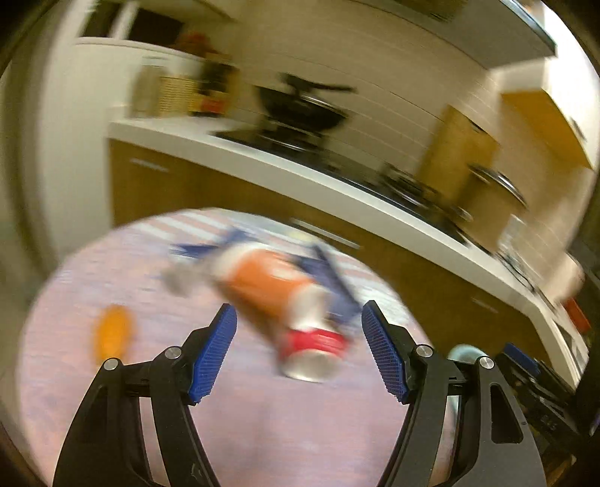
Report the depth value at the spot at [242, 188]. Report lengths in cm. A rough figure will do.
About 47 centimetres.
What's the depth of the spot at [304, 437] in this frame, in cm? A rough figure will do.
About 17 centimetres.
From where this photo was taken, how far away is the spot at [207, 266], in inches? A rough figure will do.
About 10 inches.
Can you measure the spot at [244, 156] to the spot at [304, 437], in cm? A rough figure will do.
About 46 centimetres.
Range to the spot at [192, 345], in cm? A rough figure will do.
About 8 centimetres.
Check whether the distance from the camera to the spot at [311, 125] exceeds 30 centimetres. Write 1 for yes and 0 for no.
1
